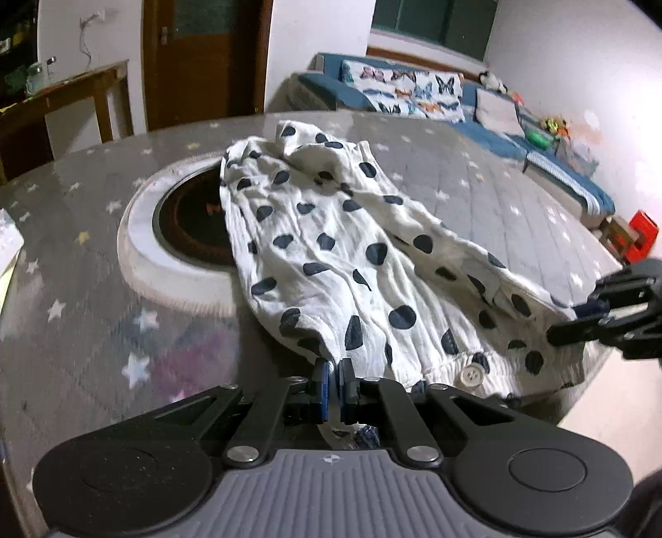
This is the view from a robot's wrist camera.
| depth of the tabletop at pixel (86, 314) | 7.7 in. |
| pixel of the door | (206, 57) |
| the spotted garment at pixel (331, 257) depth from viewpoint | 9.9 in. |
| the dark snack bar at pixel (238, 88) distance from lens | Dark snack bar not visible. |
